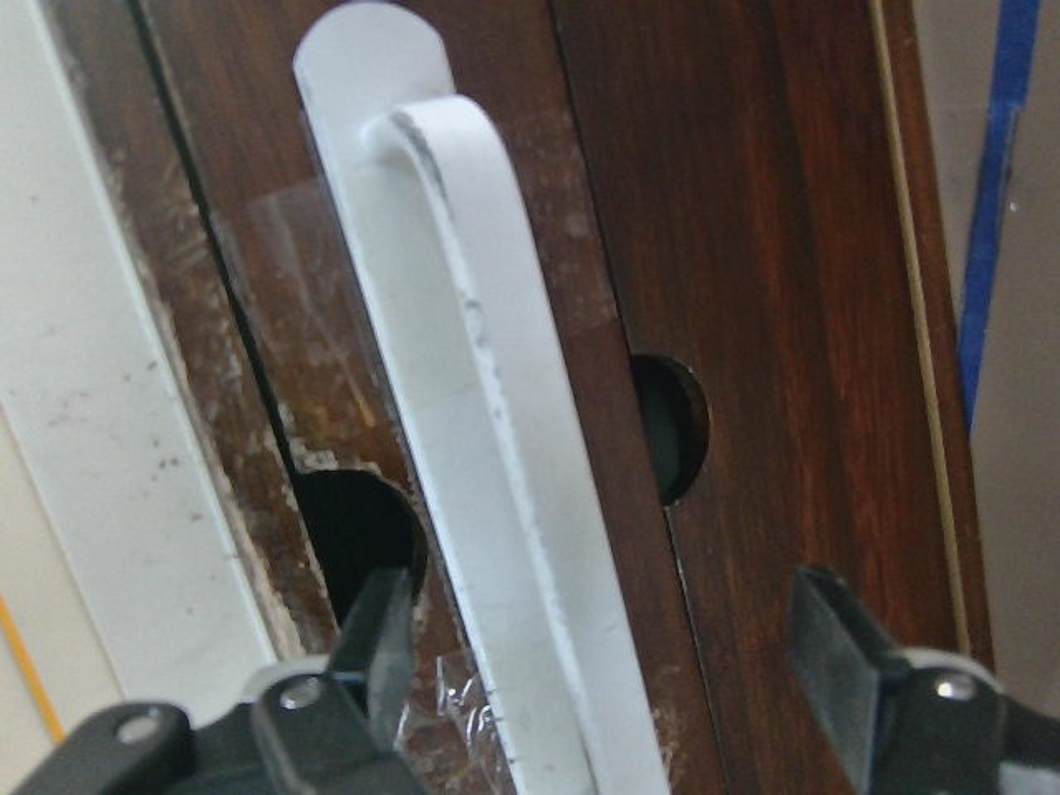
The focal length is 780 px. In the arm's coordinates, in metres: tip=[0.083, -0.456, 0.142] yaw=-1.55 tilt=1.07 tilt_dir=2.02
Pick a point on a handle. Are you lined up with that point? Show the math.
Handle: pixel (481, 484)
Going straight down, the gripper lands at: (1022, 381)
Error right in the image ≈ -0.021 m
Error up in the image ≈ 0.018 m (measured parallel to the ground, though from here the point appears below the landing spot)
Image right, in the arm's axes = (cos(yaw), sin(yaw)) = (cos(-1.55), sin(-1.55)) = (0.021, -1.000)
Image up, in the arm's axes = (-sin(yaw), cos(yaw)) = (1.000, 0.021)
Move = error right · image right + error up · image up = -0.021 · (0.021, -1.000) + 0.018 · (1.000, 0.021) = (0.018, 0.021) m
New position = tip + move = (0.083, -0.456) + (0.018, 0.021) = (0.101, -0.435) m
Distance to move = √(0.018² + 0.021²) = 0.028 m
Lined up (within 0.02 m)? 0.028 ≥ 0.02, so no
